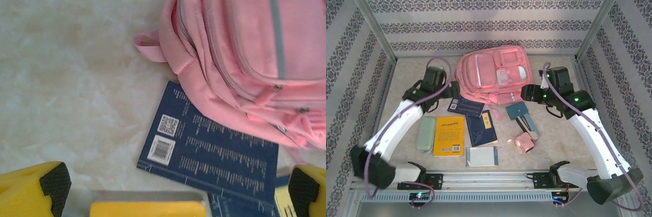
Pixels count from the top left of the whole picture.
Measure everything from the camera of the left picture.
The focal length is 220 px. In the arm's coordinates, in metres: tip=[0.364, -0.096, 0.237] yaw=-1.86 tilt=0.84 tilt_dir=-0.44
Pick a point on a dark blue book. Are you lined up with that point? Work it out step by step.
Dark blue book: at (214, 151)
Spot straight below the gripper: (151, 177)
Error right in the image ≈ 0.085 m
Error up in the image ≈ 0.035 m
Image right, in the arm's axes = (cos(yaw), sin(yaw)) = (cos(-1.86), sin(-1.86)) = (-0.285, -0.958)
Image up, in the arm's axes = (-sin(yaw), cos(yaw)) = (0.958, -0.285)
Move = error right × image right + error up × image up = 0.085 × (-0.285, -0.958) + 0.035 × (0.958, -0.285) = (0.009, -0.091) m
New position = tip + move = (0.364, -0.096) + (0.009, -0.091) = (0.373, -0.187) m
Distance to move = √(0.009² + (-0.091)²) = 0.091 m
Lined up (within 0.02 m)? 0.091 ≥ 0.02, so no
